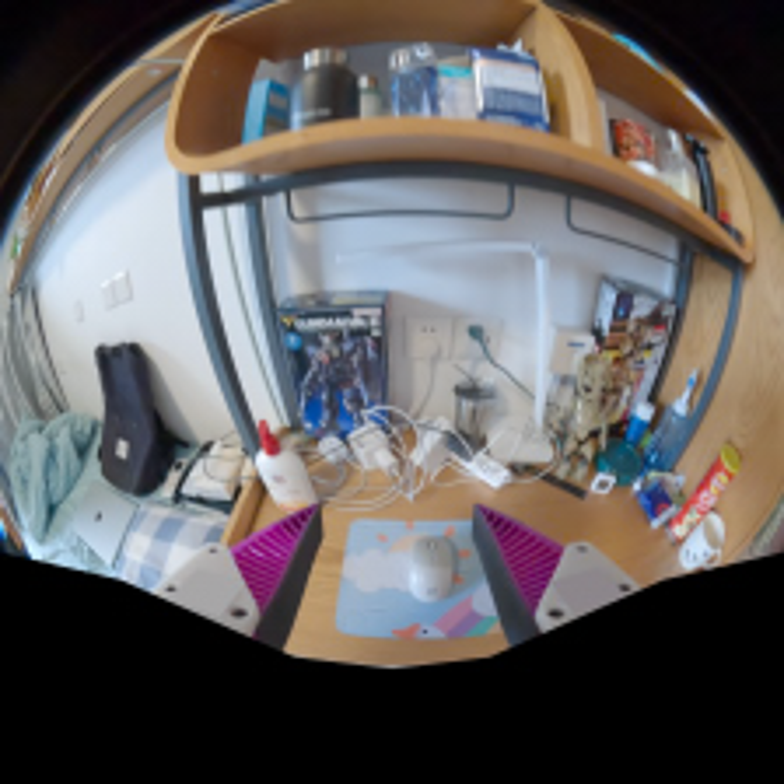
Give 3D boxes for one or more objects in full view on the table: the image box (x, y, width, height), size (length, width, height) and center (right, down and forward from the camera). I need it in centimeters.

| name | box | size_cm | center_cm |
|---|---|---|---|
| white bottle with red cap | [256, 420, 62, 91] | [8.0, 3.6, 15.6] | [-16.8, 15.0, 46.7] |
| white power strip | [452, 452, 59, 38] | [10.7, 3.4, 4.5] | [16.7, 15.0, 53.7] |

